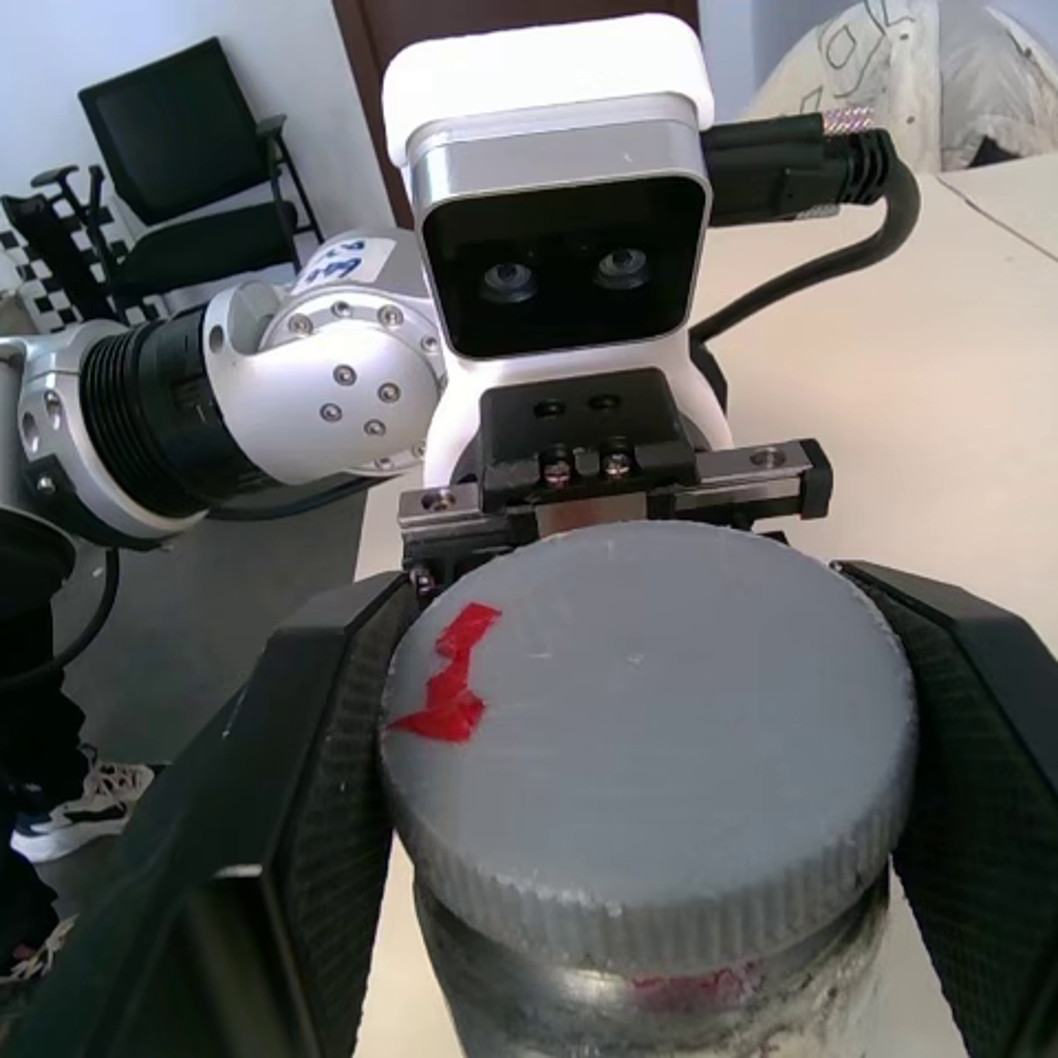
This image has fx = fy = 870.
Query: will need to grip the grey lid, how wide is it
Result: The real width of the grey lid is roughly 4 centimetres.
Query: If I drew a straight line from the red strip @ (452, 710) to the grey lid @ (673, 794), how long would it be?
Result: The red strip @ (452, 710) and the grey lid @ (673, 794) are 2 centimetres apart.
